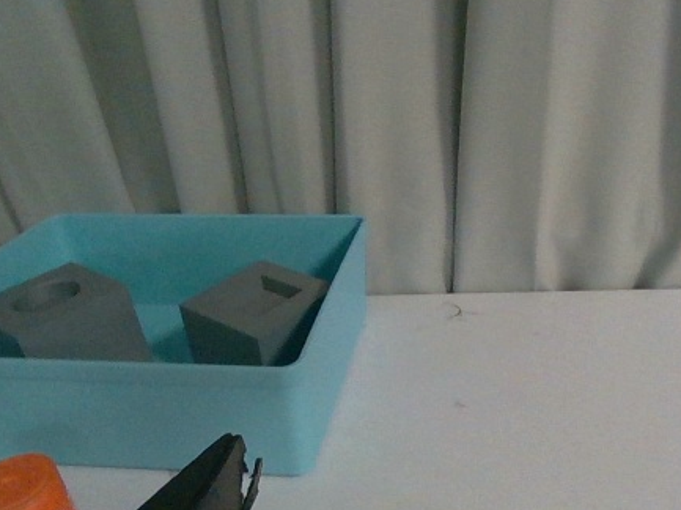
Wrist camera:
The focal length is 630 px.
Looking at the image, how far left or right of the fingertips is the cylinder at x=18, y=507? left by 21.8cm
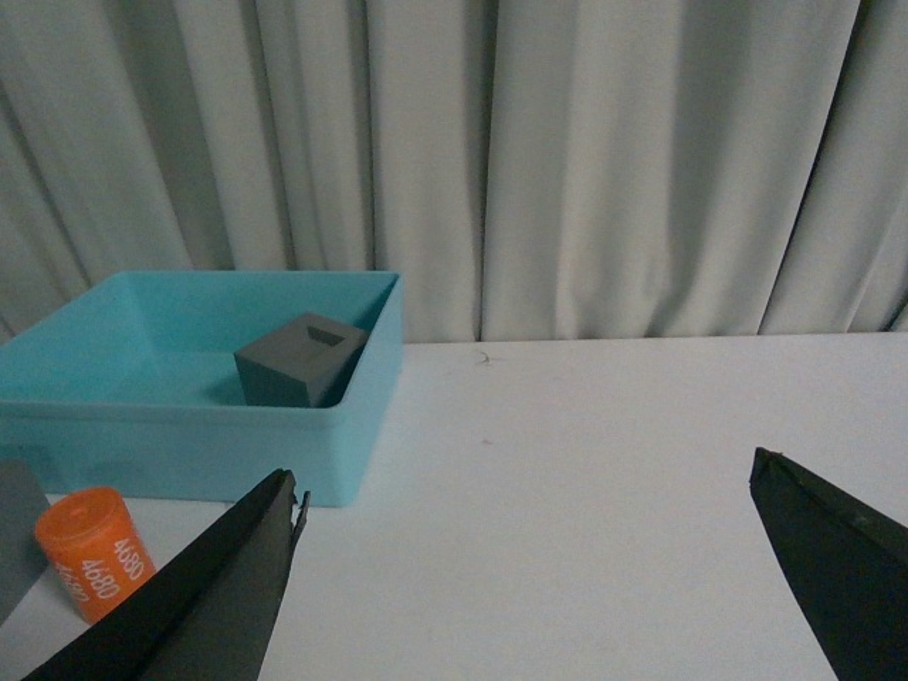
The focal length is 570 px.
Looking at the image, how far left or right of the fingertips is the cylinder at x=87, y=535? left by 21.9cm
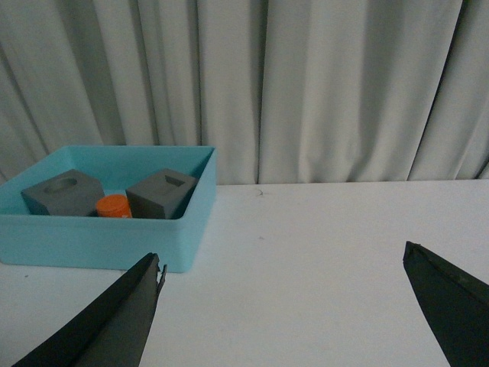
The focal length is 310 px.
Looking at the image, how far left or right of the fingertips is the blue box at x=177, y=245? left by 9.8cm
